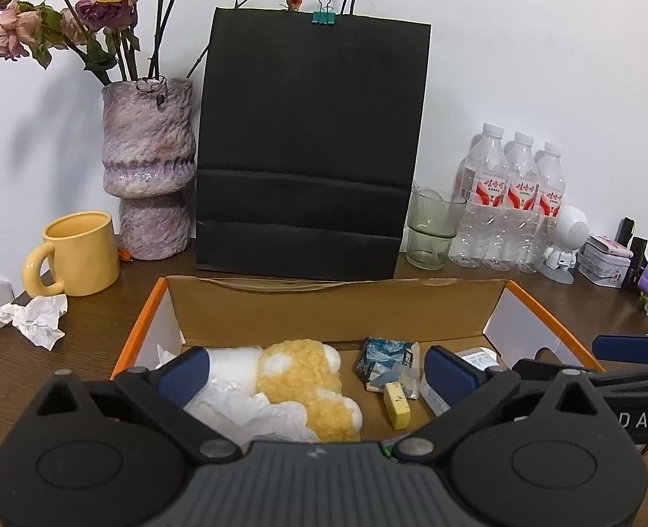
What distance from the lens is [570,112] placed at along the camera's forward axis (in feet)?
1.475

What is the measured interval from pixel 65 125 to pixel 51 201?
0.153 metres

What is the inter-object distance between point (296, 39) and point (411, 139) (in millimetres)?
179

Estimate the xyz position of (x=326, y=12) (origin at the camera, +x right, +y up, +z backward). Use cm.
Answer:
(0.4, 29.2, -31.7)

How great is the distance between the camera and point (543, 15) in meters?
0.371

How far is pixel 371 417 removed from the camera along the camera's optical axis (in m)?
0.240

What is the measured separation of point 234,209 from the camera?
0.398 meters

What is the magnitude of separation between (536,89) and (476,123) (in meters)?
0.143

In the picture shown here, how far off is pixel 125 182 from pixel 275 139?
7.67 inches

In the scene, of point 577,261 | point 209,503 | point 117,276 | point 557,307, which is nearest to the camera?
point 209,503

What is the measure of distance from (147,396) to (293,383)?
4.90 inches

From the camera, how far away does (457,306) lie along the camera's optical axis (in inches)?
12.58

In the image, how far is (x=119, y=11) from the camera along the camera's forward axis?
0.727 feet

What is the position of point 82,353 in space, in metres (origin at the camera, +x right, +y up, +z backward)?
(-0.229, -0.085, -0.255)

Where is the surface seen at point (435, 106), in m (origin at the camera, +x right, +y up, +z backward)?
(0.171, 0.240, -0.460)

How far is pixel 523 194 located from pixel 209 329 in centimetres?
48.3

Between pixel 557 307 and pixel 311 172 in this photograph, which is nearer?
pixel 311 172

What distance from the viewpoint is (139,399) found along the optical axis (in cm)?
7.3

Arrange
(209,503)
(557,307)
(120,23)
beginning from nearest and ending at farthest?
1. (209,503)
2. (120,23)
3. (557,307)

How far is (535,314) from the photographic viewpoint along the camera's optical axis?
0.902ft

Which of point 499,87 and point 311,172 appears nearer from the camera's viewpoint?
point 311,172

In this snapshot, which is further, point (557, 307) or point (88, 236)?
point (557, 307)

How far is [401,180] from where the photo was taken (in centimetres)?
38.8
